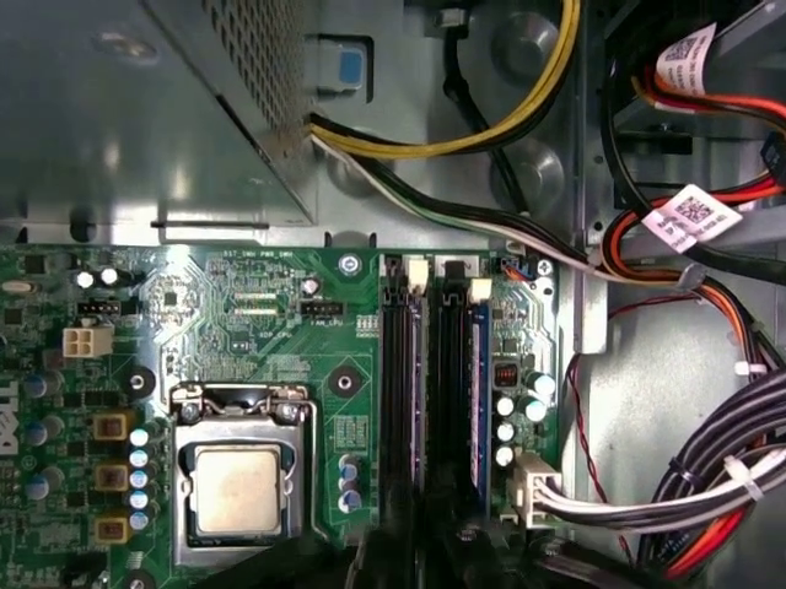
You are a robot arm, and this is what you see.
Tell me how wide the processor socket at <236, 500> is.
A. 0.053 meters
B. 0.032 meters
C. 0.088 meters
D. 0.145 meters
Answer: B. 0.032 meters
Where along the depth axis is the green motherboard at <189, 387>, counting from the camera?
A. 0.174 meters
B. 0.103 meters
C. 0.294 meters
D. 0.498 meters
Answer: A. 0.174 meters
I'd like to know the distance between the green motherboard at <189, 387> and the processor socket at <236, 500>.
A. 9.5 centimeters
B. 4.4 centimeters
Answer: B. 4.4 centimeters
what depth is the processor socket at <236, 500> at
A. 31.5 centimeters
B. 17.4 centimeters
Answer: B. 17.4 centimeters
